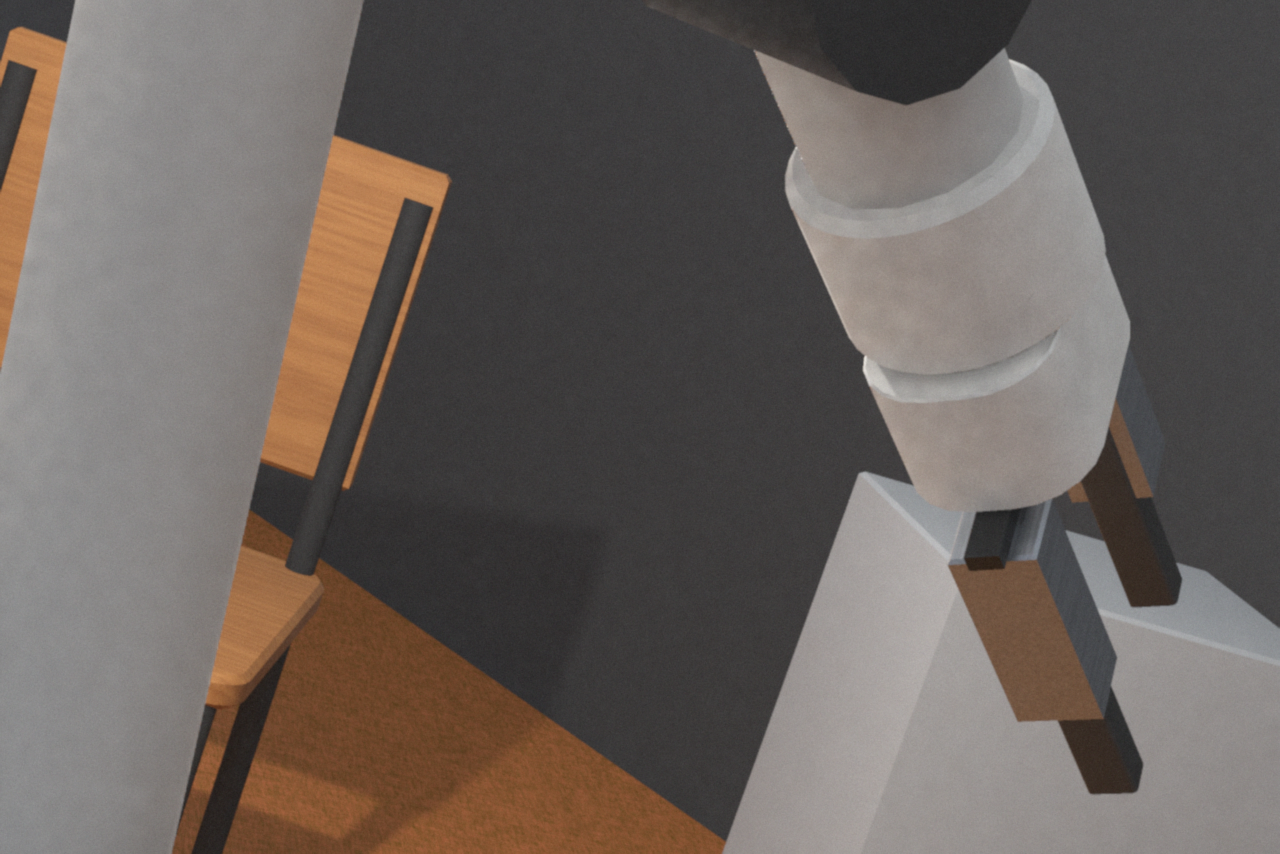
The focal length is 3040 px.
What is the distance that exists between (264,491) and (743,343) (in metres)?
1.064

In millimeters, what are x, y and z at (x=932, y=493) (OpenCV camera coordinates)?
(77, 17, 795)

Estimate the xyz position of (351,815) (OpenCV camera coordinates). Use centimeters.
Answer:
(-34.3, 46.2, 362.0)

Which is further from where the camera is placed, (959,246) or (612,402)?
(612,402)

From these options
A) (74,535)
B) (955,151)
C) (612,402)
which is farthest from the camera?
(612,402)

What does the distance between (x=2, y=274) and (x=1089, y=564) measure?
102.2 centimetres

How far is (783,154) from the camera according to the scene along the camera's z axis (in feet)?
13.388

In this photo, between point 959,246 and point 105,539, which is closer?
point 105,539

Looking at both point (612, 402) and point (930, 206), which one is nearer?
point (930, 206)

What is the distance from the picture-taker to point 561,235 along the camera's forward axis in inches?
172.73

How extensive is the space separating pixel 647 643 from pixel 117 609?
3.541 m

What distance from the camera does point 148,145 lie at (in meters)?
0.603

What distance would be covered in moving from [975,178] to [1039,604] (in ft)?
0.401

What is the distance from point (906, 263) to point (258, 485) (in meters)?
4.156

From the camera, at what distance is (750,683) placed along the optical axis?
400.8 cm

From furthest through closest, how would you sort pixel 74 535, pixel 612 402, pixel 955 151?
pixel 612 402 → pixel 955 151 → pixel 74 535

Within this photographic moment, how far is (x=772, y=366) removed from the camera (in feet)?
13.282

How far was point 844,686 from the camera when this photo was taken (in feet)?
8.807

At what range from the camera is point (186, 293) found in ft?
2.006

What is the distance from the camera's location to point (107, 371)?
0.614 meters

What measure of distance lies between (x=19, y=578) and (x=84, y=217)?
77mm

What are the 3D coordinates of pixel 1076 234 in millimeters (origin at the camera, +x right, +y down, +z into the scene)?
(109, -48, 760)

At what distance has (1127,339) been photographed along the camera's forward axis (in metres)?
0.817
